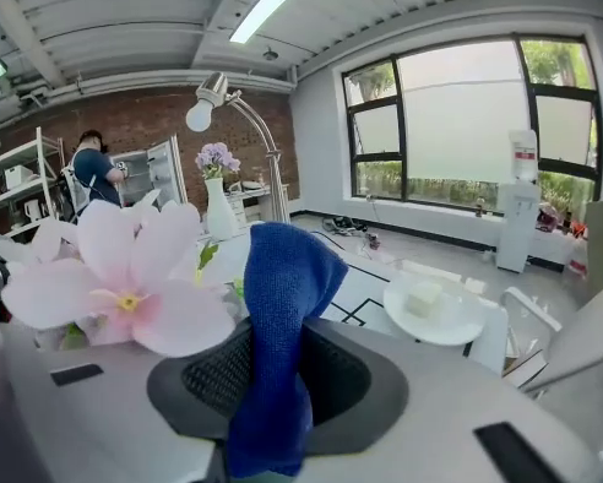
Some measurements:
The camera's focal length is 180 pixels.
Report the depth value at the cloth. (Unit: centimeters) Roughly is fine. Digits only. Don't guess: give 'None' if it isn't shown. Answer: 9
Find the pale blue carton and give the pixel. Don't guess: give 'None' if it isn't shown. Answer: None
